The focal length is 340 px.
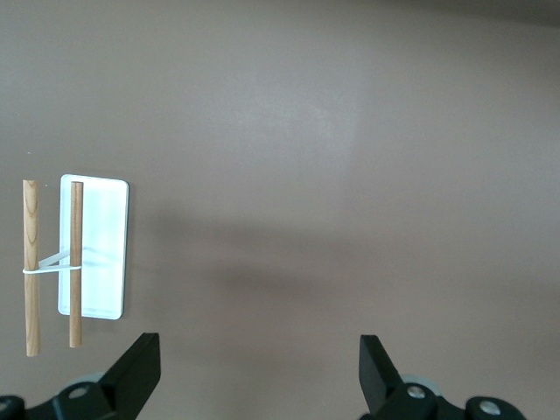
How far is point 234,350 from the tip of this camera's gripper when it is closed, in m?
0.47

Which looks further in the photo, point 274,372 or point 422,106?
point 274,372

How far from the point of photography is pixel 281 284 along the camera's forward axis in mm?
579

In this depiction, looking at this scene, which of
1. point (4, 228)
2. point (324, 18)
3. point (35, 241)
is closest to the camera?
point (35, 241)

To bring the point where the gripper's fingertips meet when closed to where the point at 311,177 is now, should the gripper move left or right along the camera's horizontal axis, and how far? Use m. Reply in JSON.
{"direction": "right", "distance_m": 0.058}

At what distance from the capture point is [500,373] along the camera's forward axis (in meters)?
0.61

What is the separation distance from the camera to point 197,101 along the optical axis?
1.748 ft

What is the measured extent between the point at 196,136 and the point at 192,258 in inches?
7.89

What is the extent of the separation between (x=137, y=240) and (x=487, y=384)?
2.211 feet

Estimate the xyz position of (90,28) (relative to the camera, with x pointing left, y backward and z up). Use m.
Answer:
(0.294, -0.514, 0.284)

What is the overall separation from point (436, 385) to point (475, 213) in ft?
1.05

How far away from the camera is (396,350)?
601 mm

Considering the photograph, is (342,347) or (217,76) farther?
(342,347)

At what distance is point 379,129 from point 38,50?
544 millimetres

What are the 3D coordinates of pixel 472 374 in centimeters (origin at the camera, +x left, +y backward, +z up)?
(-34.4, -61.1, -29.2)

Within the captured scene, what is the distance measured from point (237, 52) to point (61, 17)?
0.886 feet

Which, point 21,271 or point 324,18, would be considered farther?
point 21,271

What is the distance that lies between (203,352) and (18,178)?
419mm

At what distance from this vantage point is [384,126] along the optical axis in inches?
21.44

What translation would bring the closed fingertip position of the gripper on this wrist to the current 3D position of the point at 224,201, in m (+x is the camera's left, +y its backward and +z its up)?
(0.085, -0.392, 0.082)

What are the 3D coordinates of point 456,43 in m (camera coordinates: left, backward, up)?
(-0.273, -0.528, 0.268)

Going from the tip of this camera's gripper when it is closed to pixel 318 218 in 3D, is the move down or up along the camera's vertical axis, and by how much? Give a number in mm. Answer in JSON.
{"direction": "up", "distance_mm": 55}

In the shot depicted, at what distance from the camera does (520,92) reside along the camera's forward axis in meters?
0.54

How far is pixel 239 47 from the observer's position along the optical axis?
52.3 cm

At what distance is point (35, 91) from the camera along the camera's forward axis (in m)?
0.53

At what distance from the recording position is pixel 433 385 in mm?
607

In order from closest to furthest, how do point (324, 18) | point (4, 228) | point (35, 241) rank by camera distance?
point (35, 241) < point (324, 18) < point (4, 228)
